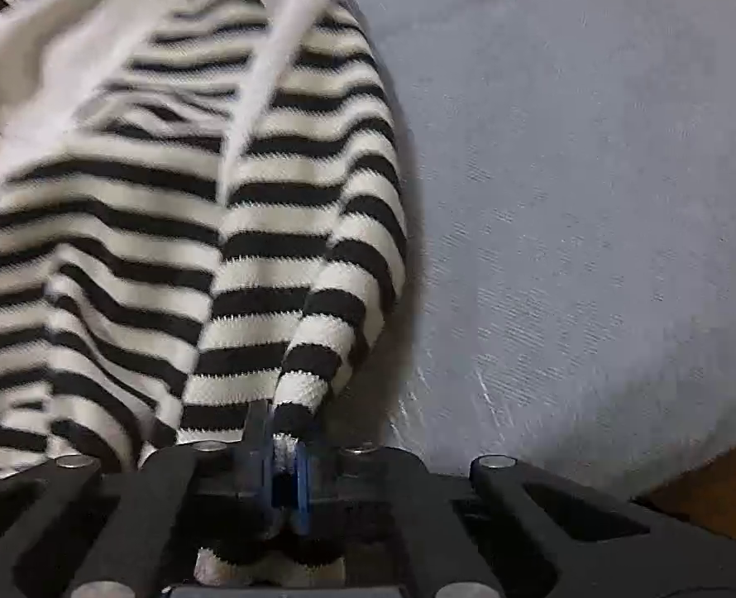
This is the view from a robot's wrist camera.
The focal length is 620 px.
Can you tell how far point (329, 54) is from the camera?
The camera is 7.1 inches from point (329, 54).
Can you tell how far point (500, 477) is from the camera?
The camera is 3.5 inches from point (500, 477).
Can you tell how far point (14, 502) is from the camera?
The camera is 2.9 inches from point (14, 502).
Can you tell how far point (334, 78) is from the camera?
The camera is 7.0 inches from point (334, 78).
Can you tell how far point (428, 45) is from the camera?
The camera is 8.7 inches from point (428, 45).
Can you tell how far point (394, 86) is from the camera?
The camera is 8.6 inches from point (394, 86).
